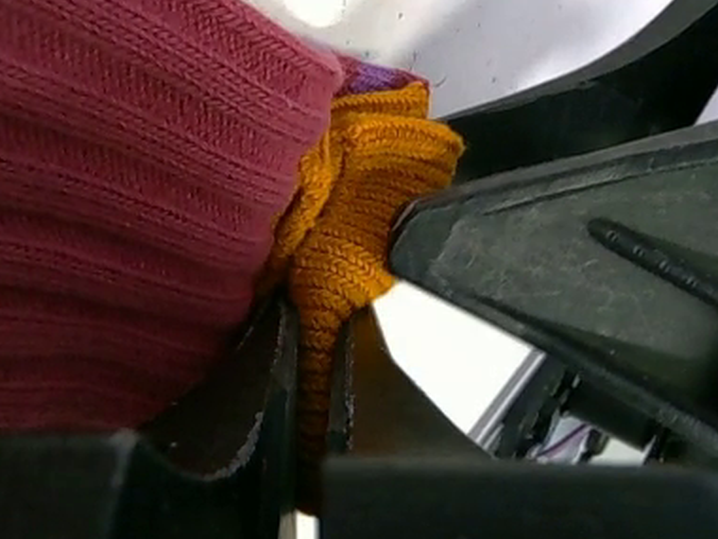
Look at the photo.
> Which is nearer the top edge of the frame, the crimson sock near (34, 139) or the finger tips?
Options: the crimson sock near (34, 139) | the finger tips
the crimson sock near (34, 139)
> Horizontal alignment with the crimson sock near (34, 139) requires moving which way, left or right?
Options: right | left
left
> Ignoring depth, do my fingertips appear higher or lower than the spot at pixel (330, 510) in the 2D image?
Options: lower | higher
higher
